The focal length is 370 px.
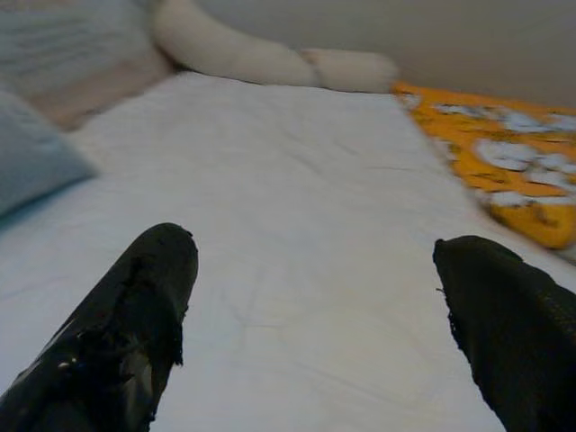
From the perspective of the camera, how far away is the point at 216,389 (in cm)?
30.4

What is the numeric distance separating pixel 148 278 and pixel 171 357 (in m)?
0.02

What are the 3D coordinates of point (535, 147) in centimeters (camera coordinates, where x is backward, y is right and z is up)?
(-81.6, 56.0, 14.8)

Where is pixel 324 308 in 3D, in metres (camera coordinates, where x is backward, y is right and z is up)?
(-0.384, 0.040, -0.100)

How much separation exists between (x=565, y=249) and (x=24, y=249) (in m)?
0.67

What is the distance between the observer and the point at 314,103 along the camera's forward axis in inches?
38.27

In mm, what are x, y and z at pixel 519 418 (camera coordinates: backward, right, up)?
(-68, 44, -38)

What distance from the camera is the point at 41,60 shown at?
0.69m

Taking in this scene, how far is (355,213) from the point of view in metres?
0.54

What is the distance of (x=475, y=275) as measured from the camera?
86 millimetres

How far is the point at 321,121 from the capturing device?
33.90 inches

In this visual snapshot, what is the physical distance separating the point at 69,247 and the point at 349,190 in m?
0.40

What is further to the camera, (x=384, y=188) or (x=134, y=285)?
(x=384, y=188)

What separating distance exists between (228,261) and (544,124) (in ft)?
3.15

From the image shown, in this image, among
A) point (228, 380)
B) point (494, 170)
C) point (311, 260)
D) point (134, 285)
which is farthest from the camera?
point (494, 170)

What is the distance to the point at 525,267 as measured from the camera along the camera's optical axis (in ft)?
0.25

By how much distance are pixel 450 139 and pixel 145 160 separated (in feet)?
2.10

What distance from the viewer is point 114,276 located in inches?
2.78

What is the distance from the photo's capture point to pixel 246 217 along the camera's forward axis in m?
0.51

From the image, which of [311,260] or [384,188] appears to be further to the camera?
[384,188]

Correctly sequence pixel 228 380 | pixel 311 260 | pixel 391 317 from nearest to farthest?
pixel 228 380
pixel 391 317
pixel 311 260

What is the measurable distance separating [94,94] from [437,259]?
2.957ft

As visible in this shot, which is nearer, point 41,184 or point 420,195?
point 41,184
